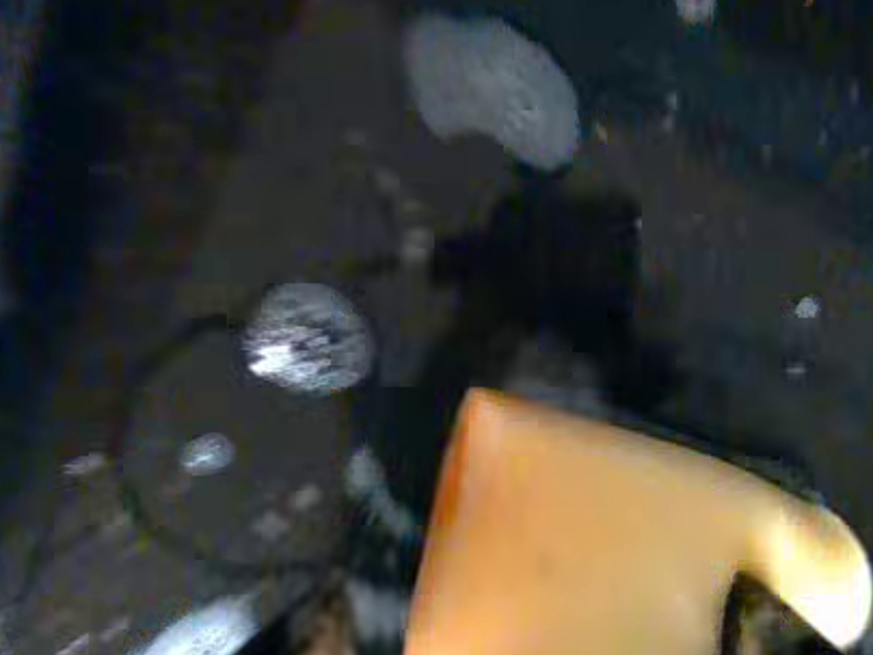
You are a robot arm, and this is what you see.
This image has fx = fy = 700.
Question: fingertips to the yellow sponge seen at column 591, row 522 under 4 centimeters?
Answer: Yes

